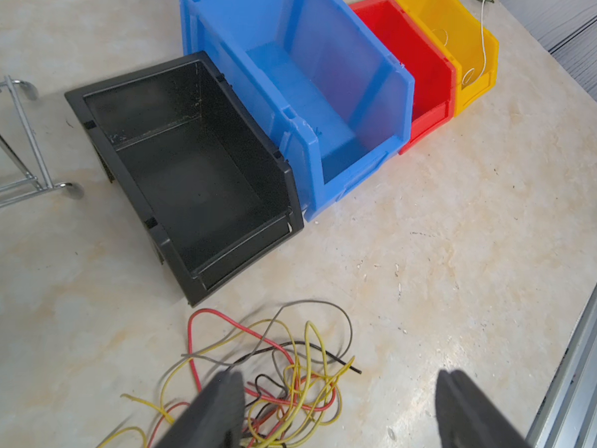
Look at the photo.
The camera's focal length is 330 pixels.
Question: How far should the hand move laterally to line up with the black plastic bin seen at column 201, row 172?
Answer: Left by 13.1 centimetres.

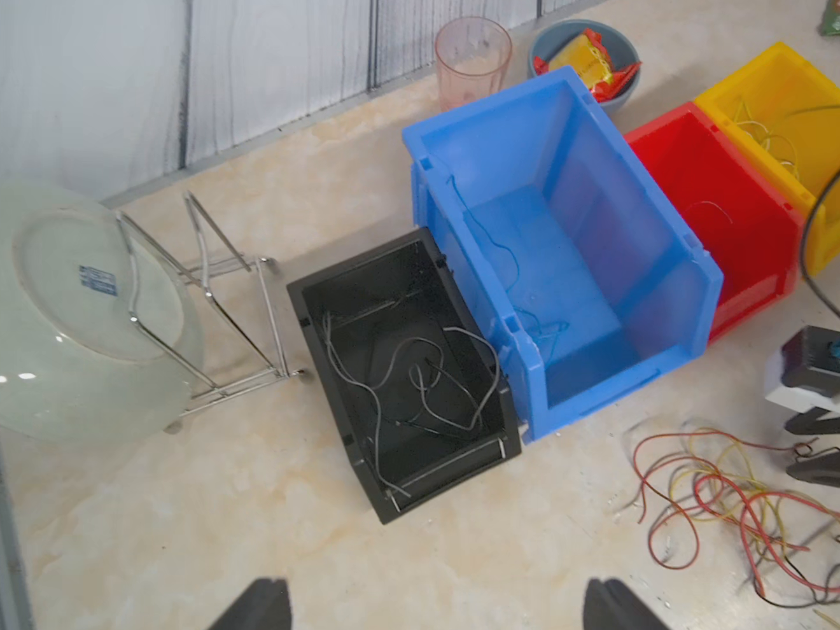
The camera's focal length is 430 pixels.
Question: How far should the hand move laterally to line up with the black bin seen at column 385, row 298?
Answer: Left by 3.4 centimetres.

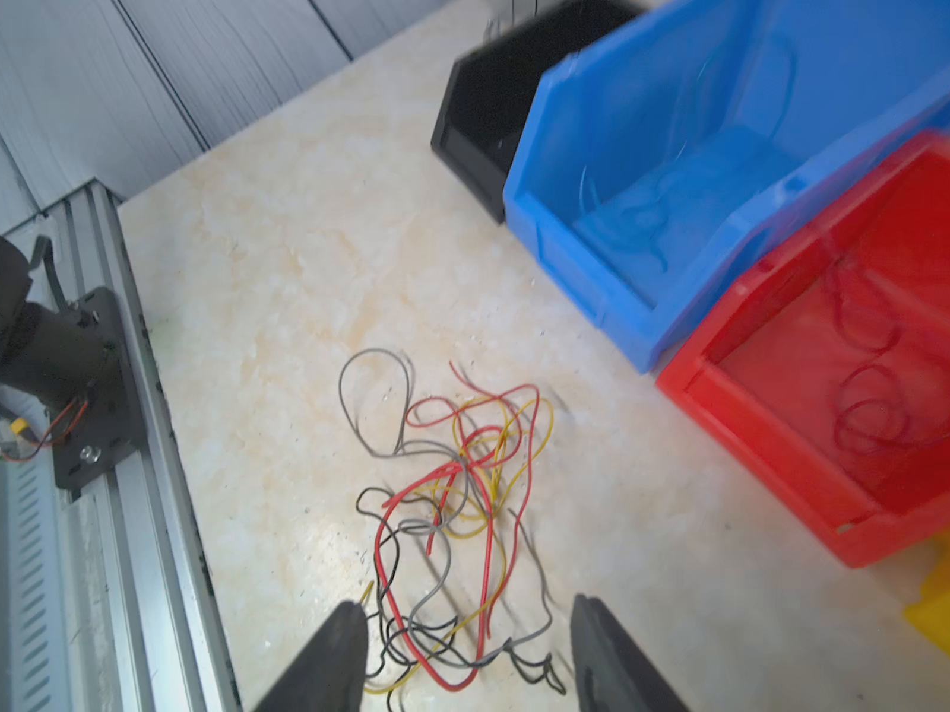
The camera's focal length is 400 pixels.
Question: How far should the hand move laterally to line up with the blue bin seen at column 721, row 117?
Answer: Right by 19.9 centimetres.

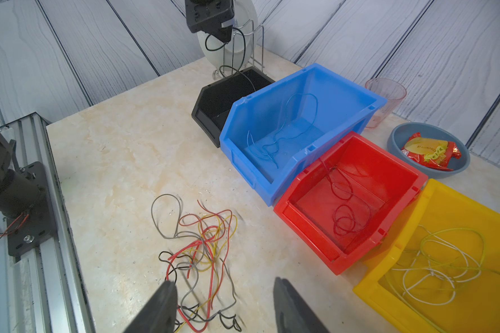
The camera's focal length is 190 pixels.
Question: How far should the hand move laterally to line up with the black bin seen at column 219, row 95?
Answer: Left by 1.9 centimetres.

